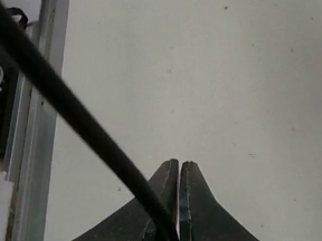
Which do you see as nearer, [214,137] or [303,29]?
[214,137]

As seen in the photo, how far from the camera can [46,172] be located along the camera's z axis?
46.2 cm

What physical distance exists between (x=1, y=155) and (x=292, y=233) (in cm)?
32.3

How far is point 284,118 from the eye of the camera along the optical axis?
398 mm

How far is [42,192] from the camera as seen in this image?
17.70 inches

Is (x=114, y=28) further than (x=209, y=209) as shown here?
Yes

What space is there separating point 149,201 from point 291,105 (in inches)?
13.36

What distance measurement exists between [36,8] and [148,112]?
278mm

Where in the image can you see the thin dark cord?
(9,40)

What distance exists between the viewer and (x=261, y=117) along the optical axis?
1.336 ft

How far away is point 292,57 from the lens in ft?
1.426

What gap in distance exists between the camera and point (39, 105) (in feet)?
1.744

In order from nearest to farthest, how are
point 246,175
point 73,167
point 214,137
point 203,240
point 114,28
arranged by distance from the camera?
point 203,240
point 246,175
point 214,137
point 73,167
point 114,28

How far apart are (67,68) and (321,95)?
29.9 cm

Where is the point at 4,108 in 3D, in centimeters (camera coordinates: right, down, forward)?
(-18.0, -1.3, 52.3)

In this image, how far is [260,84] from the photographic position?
429 millimetres

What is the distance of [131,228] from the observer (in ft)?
0.293

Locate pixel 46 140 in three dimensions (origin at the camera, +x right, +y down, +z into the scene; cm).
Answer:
(-12.4, 2.1, 49.0)
